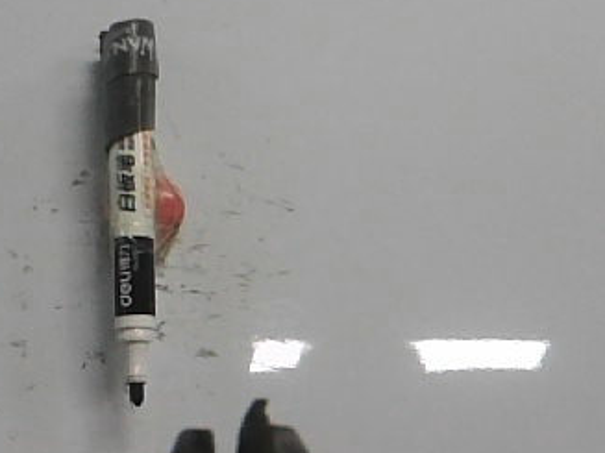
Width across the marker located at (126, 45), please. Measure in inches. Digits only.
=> 0.6
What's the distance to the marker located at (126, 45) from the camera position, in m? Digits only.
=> 0.322
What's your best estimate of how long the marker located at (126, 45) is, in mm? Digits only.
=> 130
